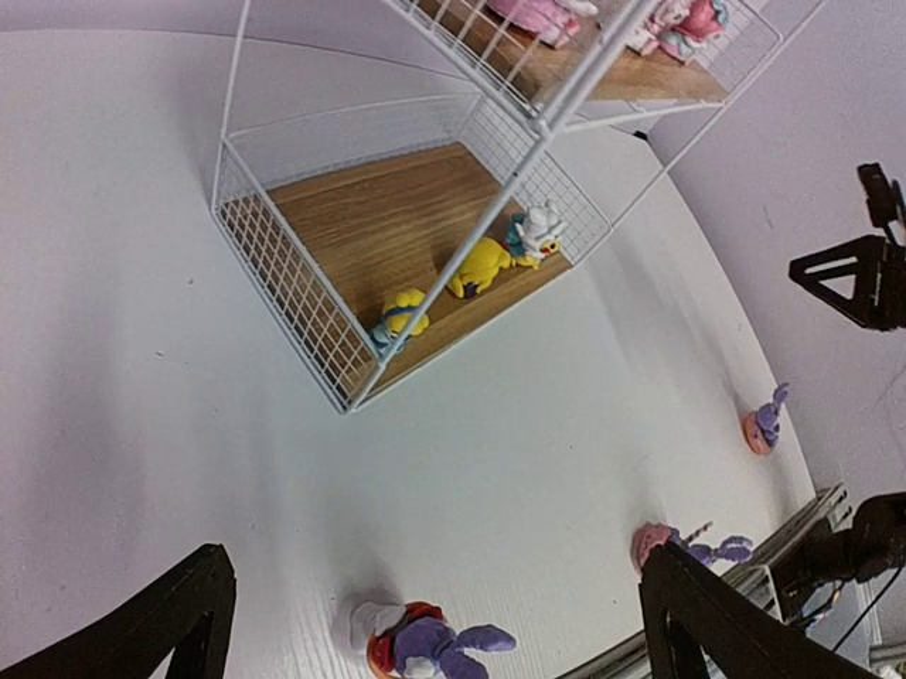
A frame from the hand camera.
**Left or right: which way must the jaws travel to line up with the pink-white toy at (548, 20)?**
right

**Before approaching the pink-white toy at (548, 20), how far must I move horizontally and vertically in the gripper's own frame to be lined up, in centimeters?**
right 4.0 and up 12.8

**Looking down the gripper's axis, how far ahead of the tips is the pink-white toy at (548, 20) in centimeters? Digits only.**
12.4

